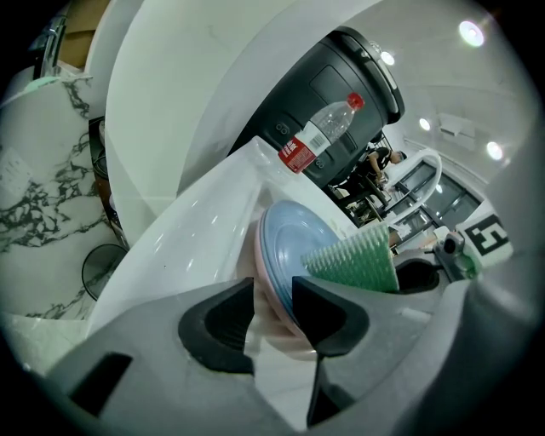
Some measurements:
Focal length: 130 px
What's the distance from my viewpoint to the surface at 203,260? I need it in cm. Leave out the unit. 8.5
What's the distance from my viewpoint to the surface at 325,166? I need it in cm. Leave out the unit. 56.6
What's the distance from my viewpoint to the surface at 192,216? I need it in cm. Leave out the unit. 9.1
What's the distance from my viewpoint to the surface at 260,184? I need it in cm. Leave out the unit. 21.0
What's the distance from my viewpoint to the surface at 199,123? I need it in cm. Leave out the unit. 11.8
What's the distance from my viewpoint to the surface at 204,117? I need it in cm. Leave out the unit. 11.7
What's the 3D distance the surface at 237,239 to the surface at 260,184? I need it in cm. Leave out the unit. 11.7
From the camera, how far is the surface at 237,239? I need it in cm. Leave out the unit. 12.3
